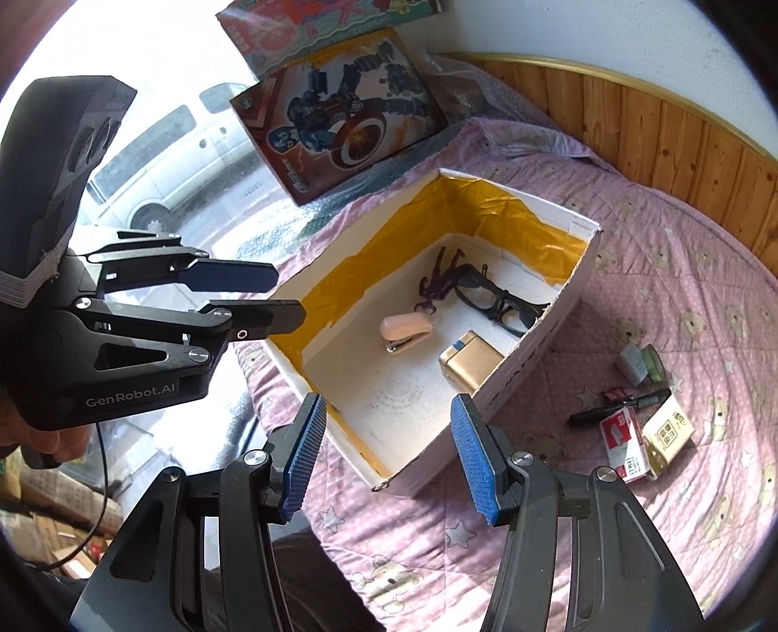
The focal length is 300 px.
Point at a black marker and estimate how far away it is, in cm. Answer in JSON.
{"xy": [620, 406], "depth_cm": 22.2}
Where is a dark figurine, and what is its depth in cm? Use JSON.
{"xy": [437, 282], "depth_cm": 38.9}
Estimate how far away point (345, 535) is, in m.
0.24
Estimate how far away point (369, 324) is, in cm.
39.3
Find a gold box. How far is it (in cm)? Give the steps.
Location: (469, 362)
Endpoints: (451, 381), (485, 341)
Span in the image = sqrt((485 - 451)^2 + (381 - 341)^2) = 52 px
Actual span ≈ 5.1 cm
Depth = focal length * actual span / span in the image = 300 * 5.1 / 52 = 29.4 cm
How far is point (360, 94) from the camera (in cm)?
55.2
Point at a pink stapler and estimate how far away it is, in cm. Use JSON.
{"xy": [406, 328], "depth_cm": 33.6}
